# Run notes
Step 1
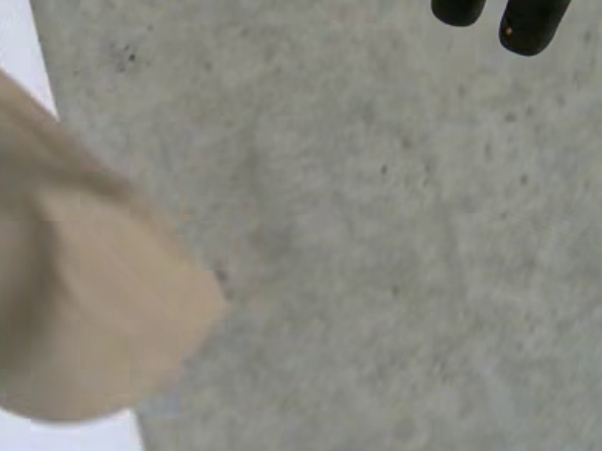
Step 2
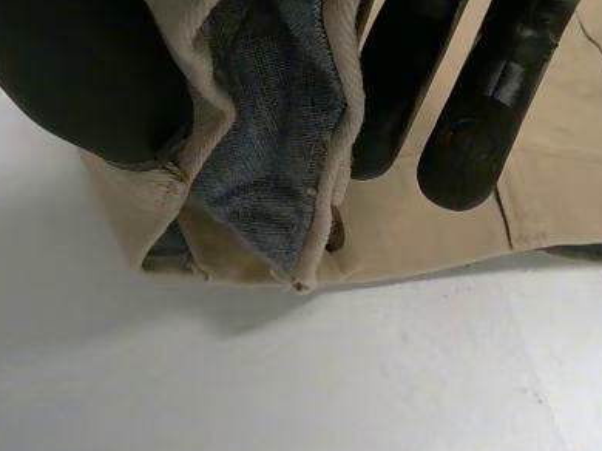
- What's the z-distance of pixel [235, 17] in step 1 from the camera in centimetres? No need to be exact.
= 50
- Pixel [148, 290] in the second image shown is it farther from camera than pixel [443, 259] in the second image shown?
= No
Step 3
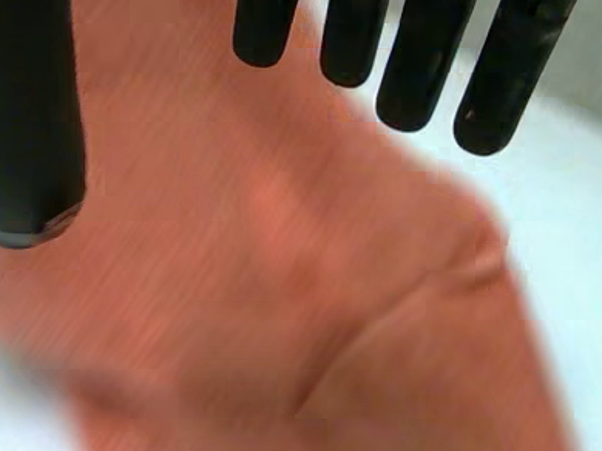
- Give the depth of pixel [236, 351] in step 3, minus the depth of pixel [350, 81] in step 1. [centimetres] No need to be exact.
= -21
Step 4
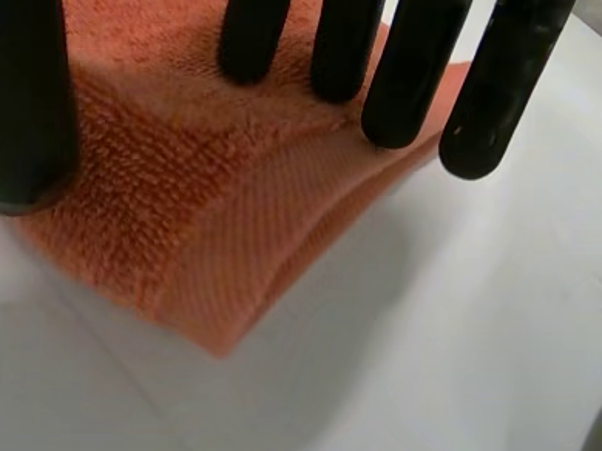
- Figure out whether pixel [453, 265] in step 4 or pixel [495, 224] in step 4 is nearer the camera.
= pixel [453, 265] in step 4
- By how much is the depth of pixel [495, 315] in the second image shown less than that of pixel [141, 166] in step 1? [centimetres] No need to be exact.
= 29
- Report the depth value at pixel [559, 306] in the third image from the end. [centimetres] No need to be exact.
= 25
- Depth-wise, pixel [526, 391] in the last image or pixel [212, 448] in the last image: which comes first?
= pixel [212, 448] in the last image
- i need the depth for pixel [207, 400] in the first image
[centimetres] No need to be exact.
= 54
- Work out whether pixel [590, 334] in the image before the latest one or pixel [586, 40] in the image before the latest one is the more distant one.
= pixel [586, 40] in the image before the latest one
